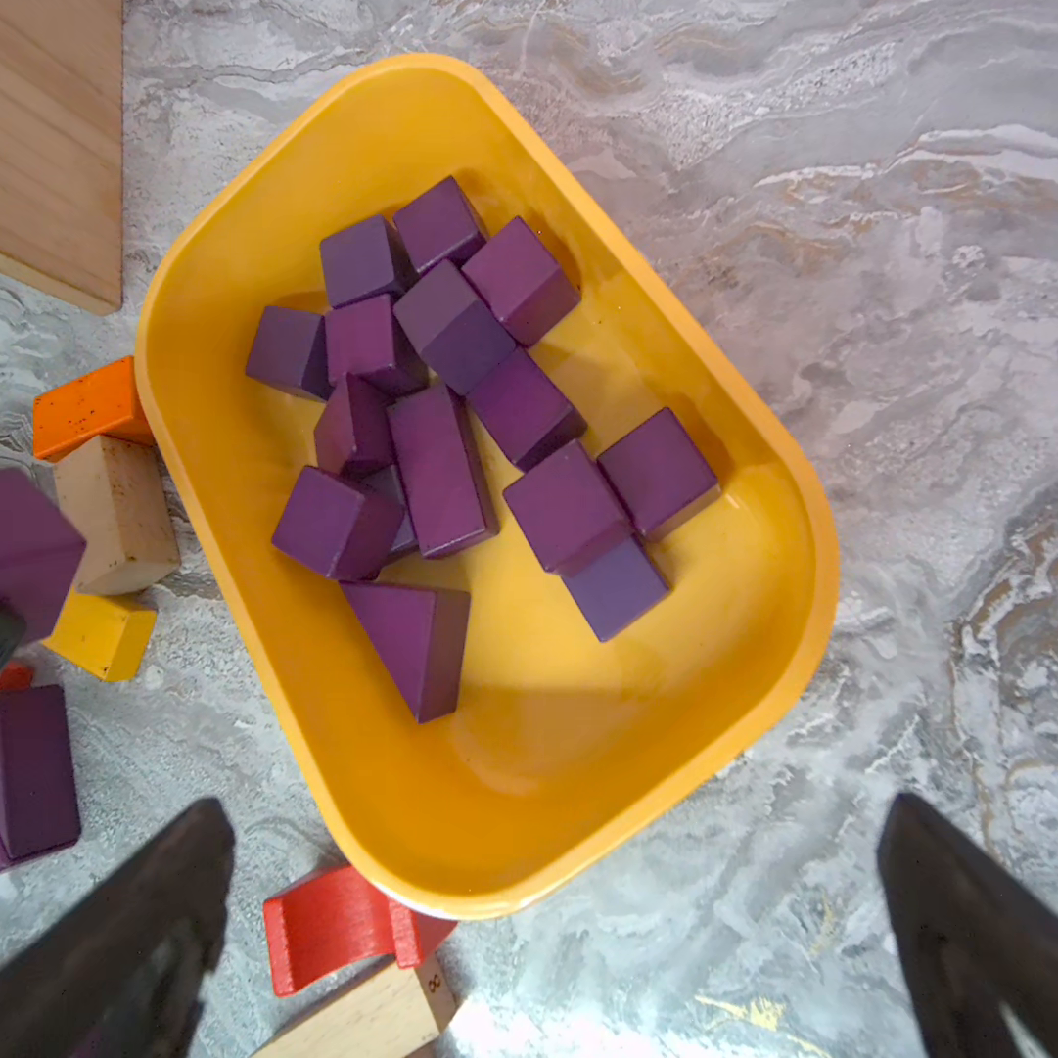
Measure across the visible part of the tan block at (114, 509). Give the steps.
Physical size ≈ 6.6 cm
Edges: (100, 437), (130, 592)
Size in pixels = √((130 − 100)² + (592 − 437)²) = 158 px
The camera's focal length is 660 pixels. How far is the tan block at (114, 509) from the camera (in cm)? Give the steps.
Depth = focal length × physical size / size in pixels = 660 × 6.6 / 158 = 27.6 cm
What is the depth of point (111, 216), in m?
0.35
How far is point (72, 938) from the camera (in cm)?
6.8
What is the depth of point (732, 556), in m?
0.23
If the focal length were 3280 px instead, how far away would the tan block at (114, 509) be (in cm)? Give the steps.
Depth = focal length × physical size / size in pixels = 3280 × 6.6 / 158 = 137.0 cm
